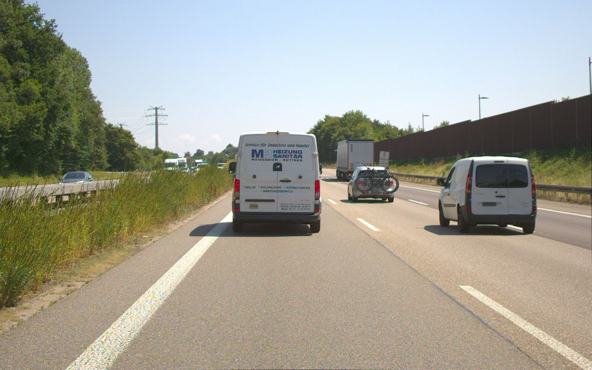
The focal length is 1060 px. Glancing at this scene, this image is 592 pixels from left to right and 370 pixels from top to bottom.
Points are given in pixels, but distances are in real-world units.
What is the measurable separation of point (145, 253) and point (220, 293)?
6016mm

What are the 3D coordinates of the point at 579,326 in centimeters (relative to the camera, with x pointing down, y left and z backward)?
(141, -278, -1029)

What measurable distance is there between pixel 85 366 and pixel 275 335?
2.12 metres

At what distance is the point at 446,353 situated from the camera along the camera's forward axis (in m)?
8.70

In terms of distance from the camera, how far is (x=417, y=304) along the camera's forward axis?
464 inches

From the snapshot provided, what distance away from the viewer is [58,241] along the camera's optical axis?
525 inches

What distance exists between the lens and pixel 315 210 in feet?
73.0

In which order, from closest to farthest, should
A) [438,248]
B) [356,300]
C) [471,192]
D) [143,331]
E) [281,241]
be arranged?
[143,331] → [356,300] → [438,248] → [281,241] → [471,192]

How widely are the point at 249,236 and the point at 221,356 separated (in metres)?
14.3

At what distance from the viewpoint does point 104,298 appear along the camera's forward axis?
1204cm

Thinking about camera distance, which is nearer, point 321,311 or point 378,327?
point 378,327

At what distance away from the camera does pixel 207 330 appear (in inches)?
385

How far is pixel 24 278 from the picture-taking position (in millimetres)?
11275

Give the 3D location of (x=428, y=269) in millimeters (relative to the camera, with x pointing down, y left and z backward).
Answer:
(1323, -2018, -15844)

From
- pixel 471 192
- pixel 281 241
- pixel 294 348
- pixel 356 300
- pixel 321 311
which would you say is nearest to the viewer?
pixel 294 348

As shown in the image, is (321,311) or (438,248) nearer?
(321,311)

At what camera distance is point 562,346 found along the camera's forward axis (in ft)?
29.9

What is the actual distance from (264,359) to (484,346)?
2.00 meters

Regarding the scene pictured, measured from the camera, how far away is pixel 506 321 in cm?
1061

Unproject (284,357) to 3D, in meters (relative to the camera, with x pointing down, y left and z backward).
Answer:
(1.38, 0.08, -8.37)

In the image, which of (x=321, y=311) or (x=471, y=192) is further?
(x=471, y=192)

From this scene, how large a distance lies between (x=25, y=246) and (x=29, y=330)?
269cm

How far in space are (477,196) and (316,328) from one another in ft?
47.2
